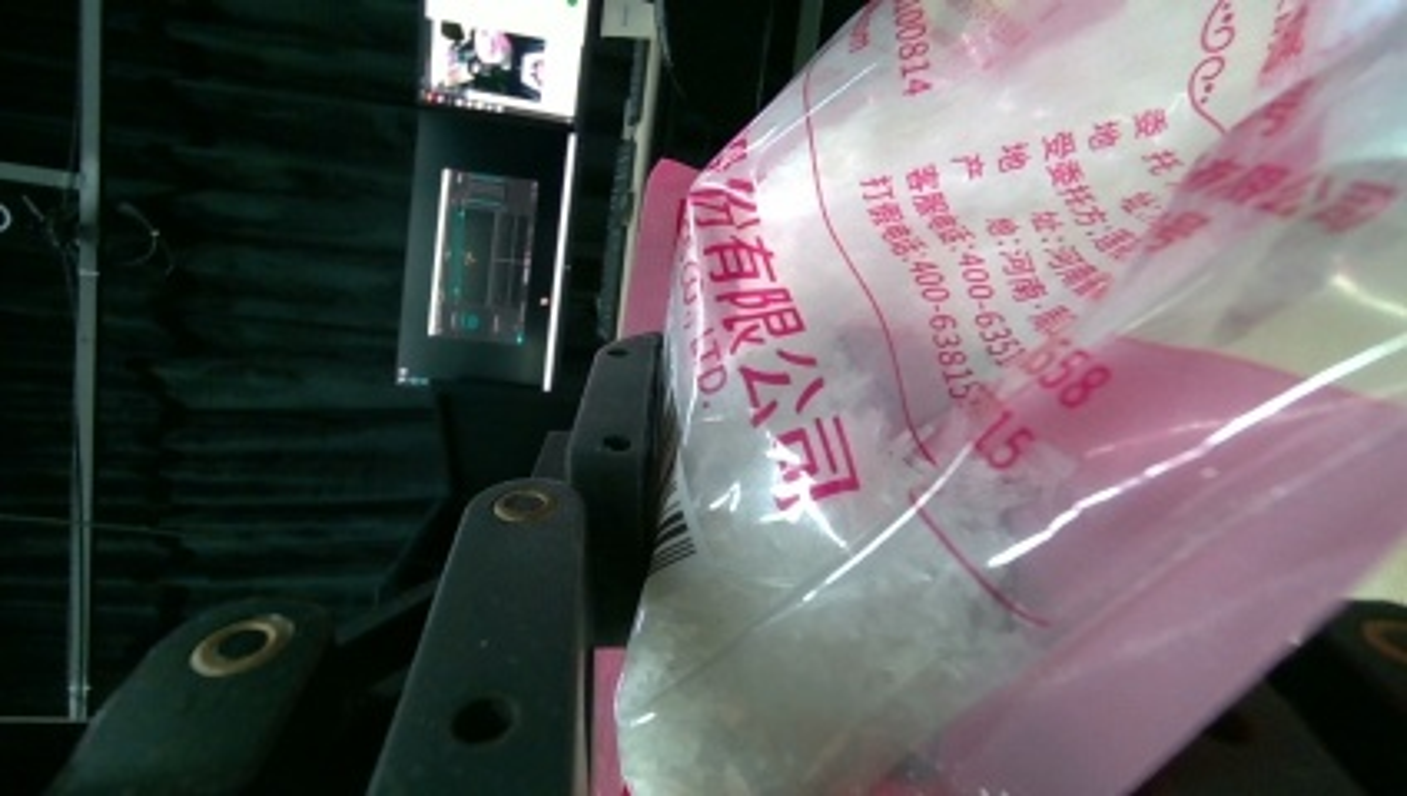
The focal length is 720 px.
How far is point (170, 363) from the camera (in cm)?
196.6
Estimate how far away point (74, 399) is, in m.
1.992
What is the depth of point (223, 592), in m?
2.095
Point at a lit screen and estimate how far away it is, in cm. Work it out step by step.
Position in the image: (499, 51)
Endpoints: (427, 54), (579, 61)
Apparent span = √((579 − 427)² + (61 − 54)²) = 152 px
Physical span ≈ 33.6 cm
Distance from the camera = focal length × physical span ÷ apparent span = 720 × 33.6 ÷ 152 = 159.2 cm
